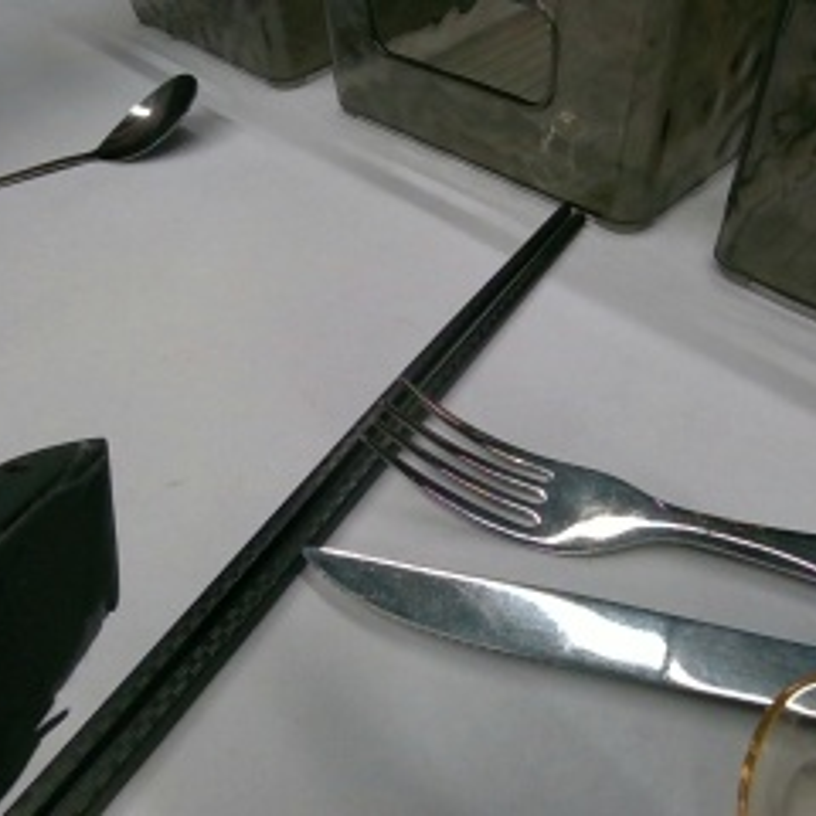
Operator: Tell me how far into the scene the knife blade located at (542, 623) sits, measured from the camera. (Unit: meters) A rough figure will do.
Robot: Around 0.15 m
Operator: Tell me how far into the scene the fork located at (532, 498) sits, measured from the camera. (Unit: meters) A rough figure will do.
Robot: Around 0.17 m
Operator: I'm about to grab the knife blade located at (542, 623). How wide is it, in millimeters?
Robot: Around 13 mm
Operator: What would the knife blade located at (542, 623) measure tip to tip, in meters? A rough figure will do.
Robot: Around 0.09 m
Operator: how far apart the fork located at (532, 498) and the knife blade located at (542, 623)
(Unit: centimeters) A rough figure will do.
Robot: Around 3 cm
